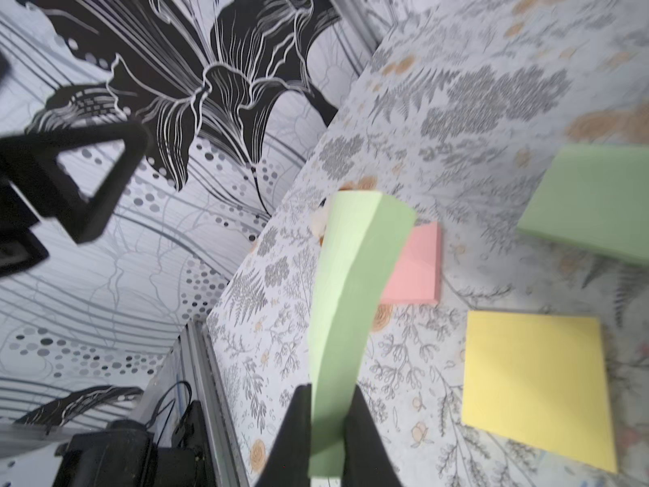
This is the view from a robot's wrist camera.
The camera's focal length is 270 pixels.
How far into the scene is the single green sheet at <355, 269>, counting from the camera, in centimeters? 6.9 cm
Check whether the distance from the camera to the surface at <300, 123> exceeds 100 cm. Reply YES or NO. NO
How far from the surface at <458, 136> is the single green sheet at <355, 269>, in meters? 0.317 m
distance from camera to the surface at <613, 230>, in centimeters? 18.8 cm
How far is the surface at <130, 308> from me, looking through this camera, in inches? 22.2 in
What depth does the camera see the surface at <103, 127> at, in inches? 6.4 in
